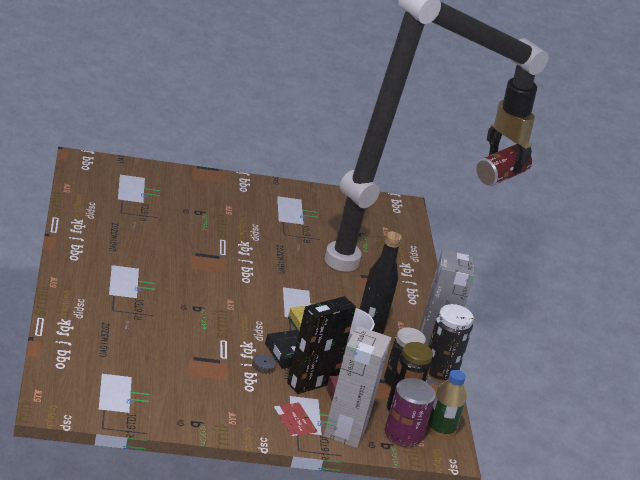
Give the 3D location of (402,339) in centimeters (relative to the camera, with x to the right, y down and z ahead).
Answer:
(15.7, 19.0, 309.5)

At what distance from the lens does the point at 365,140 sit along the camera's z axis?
3.319 meters

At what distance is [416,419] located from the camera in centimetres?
297.2

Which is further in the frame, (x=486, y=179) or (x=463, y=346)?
(x=486, y=179)

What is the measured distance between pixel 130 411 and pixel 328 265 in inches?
27.05

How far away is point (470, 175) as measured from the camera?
225.64 inches

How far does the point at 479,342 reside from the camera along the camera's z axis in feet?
16.038

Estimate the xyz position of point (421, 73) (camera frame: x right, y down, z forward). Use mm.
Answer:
(396, -650, 6330)

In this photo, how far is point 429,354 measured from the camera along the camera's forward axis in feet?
9.904

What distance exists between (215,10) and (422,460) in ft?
12.276

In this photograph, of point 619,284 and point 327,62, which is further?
point 327,62

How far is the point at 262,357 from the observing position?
123.24 inches

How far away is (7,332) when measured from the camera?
448.3 centimetres

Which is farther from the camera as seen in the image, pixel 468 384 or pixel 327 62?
pixel 327 62

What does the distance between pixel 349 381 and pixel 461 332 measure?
328mm

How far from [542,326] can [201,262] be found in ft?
6.256

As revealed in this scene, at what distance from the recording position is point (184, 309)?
3232 mm
